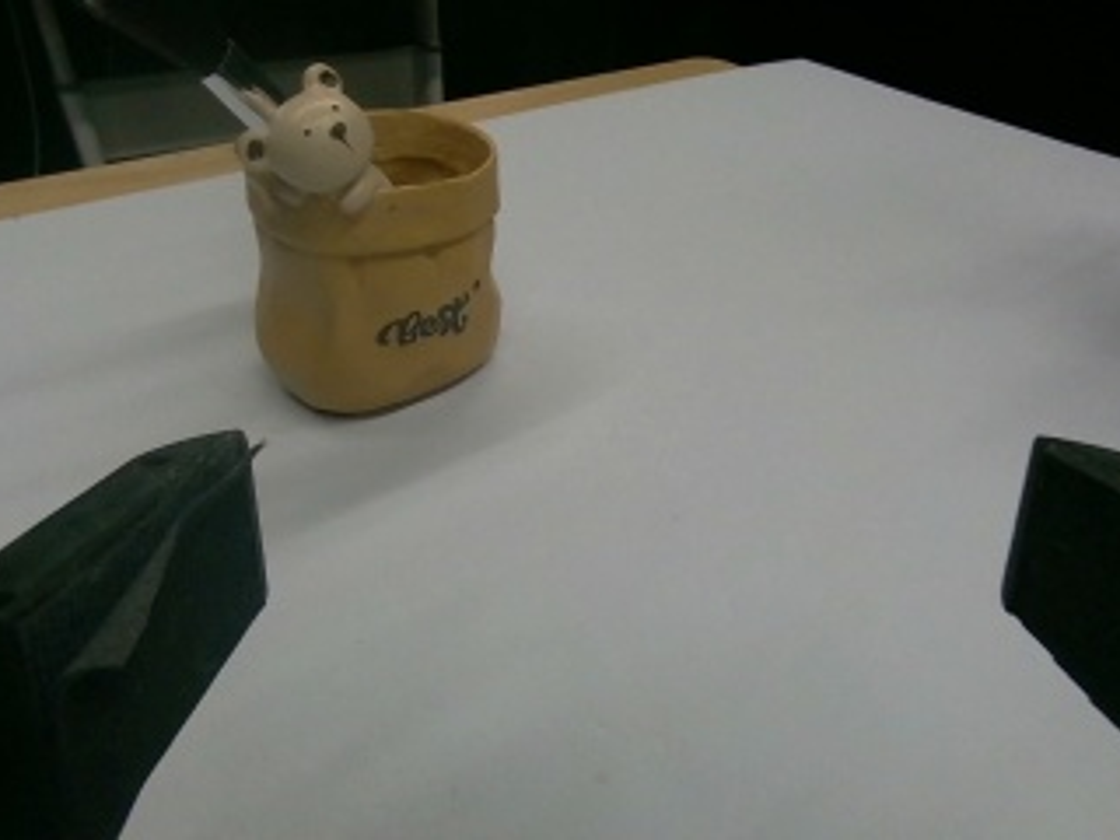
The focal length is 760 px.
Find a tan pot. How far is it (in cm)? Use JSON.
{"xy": [379, 295], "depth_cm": 22.8}
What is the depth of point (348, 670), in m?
0.183
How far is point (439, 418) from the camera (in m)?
0.258
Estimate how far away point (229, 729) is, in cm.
16.9
